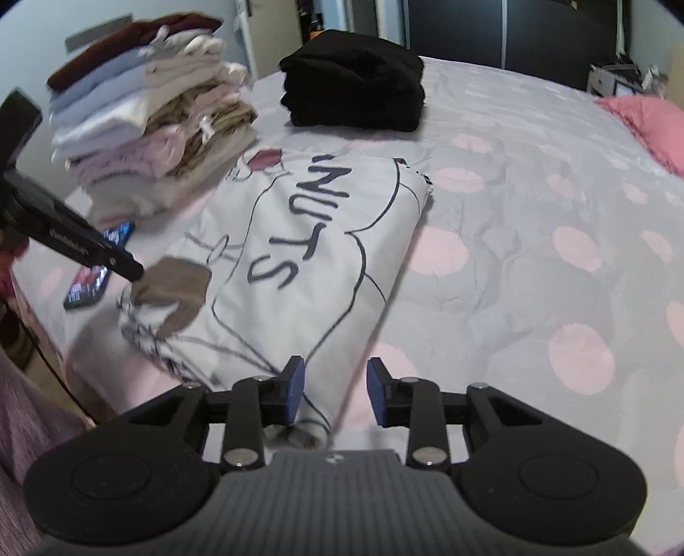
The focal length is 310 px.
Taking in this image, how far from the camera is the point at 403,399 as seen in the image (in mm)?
92

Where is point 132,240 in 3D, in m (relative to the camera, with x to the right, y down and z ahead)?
(-0.292, -0.068, 0.390)

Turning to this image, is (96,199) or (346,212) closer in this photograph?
(346,212)

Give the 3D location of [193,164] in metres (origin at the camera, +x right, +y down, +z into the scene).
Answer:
(-0.200, -0.174, 0.396)

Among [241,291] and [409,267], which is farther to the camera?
[409,267]

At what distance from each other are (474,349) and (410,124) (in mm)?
421

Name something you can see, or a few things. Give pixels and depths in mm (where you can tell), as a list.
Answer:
- lit phone (92, 282): 330 mm
- folded black garment (355, 90): 446 mm
- pink pillow (650, 124)
- grey dotted bed cover (535, 256): 287 mm

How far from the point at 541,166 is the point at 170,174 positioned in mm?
571

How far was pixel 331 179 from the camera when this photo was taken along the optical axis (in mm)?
307

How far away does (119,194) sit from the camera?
407 millimetres

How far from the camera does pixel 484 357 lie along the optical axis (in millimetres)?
222

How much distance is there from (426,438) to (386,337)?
181mm

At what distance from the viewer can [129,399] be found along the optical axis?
0.229 meters

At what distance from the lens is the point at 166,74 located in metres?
0.307

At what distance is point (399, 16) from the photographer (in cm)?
173.4

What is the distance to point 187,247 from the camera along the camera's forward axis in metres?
0.314

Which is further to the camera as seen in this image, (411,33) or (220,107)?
(411,33)

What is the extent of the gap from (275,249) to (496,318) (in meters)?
0.193
